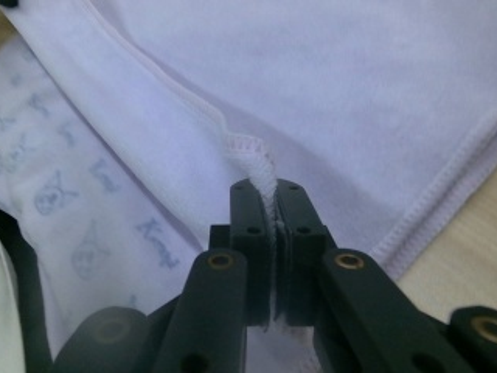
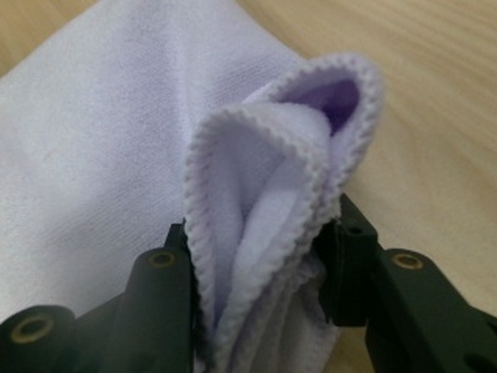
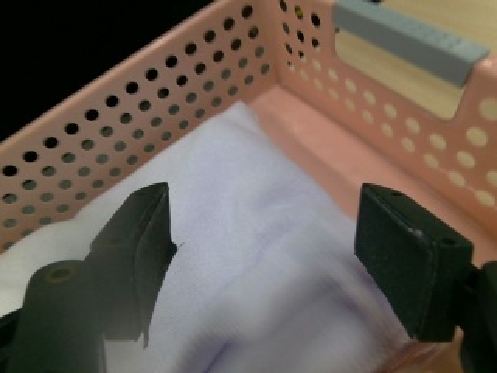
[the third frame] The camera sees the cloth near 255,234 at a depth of 17.4 cm.
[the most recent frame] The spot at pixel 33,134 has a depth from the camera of 19.4 cm.
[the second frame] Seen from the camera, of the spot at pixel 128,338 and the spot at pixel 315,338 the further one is the spot at pixel 315,338.
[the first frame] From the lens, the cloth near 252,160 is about 11.6 cm away.
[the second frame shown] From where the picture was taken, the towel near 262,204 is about 8.2 cm away.
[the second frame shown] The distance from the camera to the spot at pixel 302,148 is 7.2 cm.
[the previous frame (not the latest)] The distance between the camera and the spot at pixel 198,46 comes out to 14.4 cm.
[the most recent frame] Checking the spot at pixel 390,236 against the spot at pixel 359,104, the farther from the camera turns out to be the spot at pixel 359,104.
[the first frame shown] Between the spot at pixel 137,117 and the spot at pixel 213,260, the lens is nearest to the spot at pixel 213,260.
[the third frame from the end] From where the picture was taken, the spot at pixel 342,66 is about 17.3 cm away.
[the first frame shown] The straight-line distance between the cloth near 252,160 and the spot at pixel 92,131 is 13.0 cm.
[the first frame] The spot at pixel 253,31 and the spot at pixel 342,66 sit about 5.7 cm from each other.
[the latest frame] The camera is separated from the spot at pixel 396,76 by 24.4 cm.
